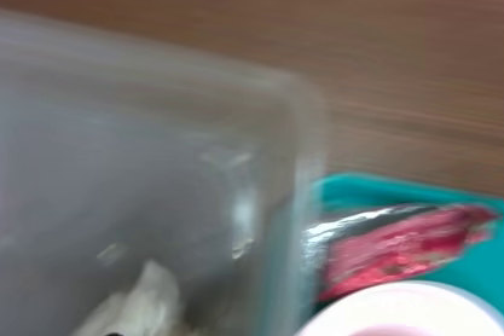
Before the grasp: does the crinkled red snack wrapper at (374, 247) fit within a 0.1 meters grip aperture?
yes
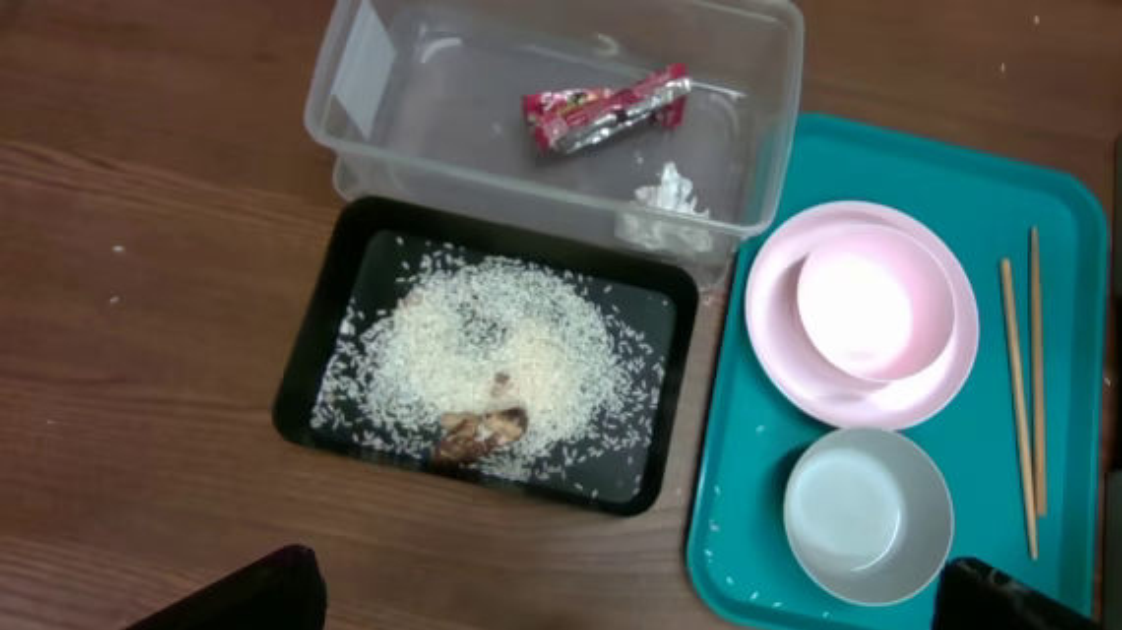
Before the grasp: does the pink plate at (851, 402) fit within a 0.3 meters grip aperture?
yes
